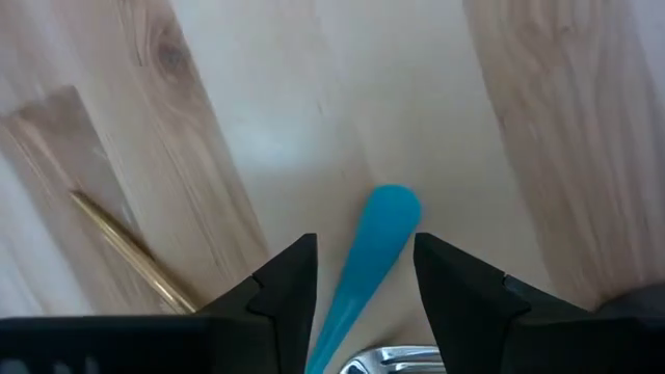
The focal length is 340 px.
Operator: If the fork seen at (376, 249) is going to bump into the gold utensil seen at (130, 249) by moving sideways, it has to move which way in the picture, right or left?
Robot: left
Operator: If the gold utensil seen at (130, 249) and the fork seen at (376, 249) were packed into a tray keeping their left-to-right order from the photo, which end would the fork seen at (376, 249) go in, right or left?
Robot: right
